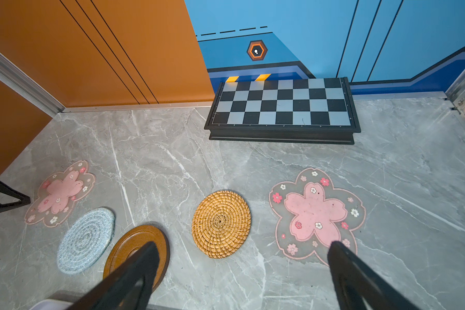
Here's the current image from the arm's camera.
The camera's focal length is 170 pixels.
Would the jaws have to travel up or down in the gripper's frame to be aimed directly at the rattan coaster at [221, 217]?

down

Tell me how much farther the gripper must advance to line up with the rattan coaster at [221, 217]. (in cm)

16.9

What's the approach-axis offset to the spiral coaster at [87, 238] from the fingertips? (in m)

0.165

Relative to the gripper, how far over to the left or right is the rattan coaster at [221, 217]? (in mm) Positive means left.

+41

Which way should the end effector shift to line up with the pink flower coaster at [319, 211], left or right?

right

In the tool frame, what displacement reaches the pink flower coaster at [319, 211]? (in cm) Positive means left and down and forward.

(-12.9, +12.9, +16.1)

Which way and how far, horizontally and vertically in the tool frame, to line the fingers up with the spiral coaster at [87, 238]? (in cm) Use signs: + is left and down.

(+30.3, +20.2)

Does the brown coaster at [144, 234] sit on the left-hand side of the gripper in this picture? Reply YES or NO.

YES.

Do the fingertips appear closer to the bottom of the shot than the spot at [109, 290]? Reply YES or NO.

NO.

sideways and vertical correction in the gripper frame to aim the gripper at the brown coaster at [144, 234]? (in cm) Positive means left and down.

(+18.2, +17.9)

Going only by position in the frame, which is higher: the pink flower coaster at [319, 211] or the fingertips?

The pink flower coaster at [319, 211].

